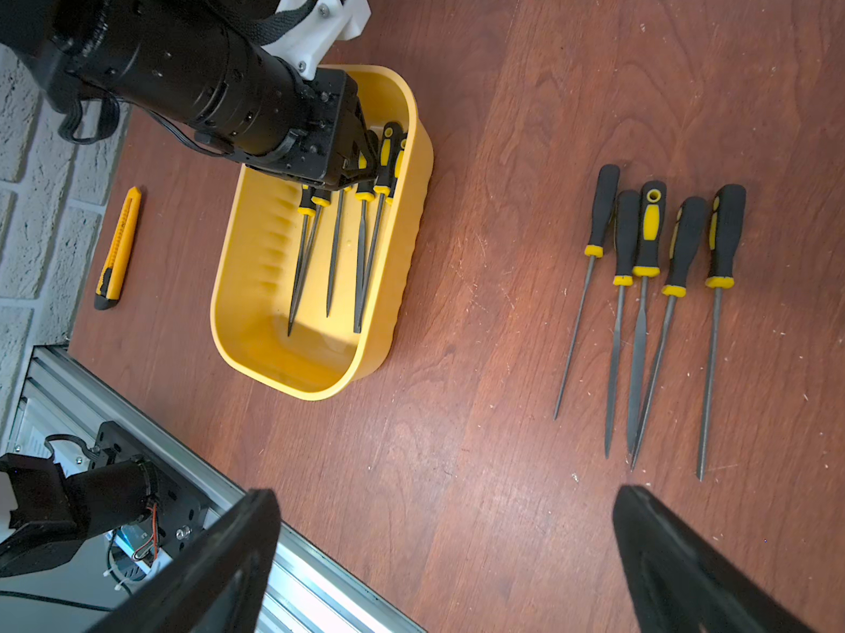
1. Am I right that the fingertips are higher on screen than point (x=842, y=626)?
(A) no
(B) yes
(B)
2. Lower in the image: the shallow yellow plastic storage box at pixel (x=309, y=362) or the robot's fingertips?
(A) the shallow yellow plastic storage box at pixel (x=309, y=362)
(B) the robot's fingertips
(B)
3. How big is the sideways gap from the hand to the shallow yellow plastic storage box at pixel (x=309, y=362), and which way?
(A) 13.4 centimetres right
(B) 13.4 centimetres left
(B)
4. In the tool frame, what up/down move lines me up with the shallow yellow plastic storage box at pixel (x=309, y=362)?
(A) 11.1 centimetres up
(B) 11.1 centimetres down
(B)
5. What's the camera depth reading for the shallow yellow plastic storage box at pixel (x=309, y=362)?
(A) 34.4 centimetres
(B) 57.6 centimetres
(A)
